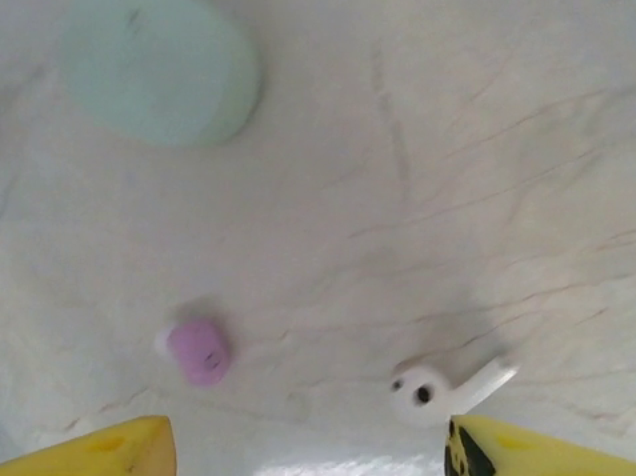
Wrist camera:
**Which would be the incorrect pick if the instruction was 'take the one on the right in this view', the loose white earbud at (440, 391) or the purple earbud at (198, 351)?**
the purple earbud

**Where would you grab the closed mint case at (162, 62), its left or right side, to pull it out toward the nearest side edge of the image?**
left

**In 'from the camera, the loose white earbud at (440, 391) is on the ___ of the purple earbud at (198, 351)', which option is correct, right or left?**
right

**Viewed in portrait after a clockwise quarter-turn, does the closed mint case at (162, 62) lie toward the top or bottom?**
top

